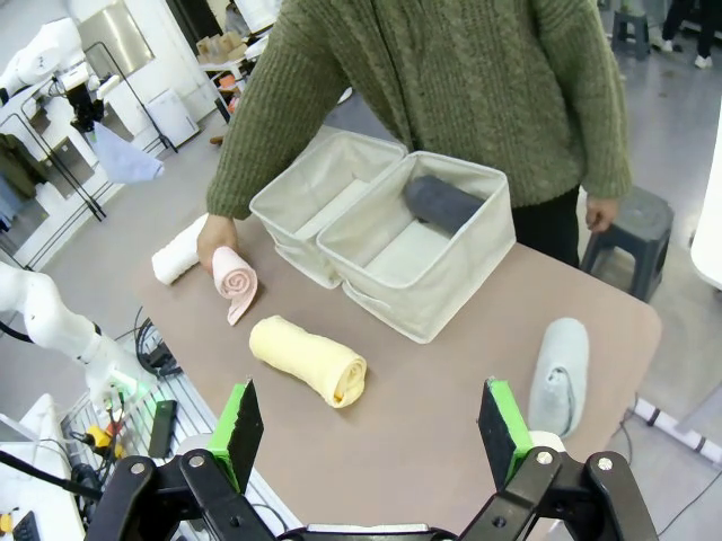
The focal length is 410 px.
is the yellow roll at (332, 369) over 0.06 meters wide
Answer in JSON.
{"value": true}
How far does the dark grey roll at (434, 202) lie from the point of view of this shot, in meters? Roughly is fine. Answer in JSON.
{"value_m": 0.73}
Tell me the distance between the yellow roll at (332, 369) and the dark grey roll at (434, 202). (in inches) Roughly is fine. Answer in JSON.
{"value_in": 14}
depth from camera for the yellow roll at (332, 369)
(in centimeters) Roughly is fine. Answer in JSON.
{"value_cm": 58}
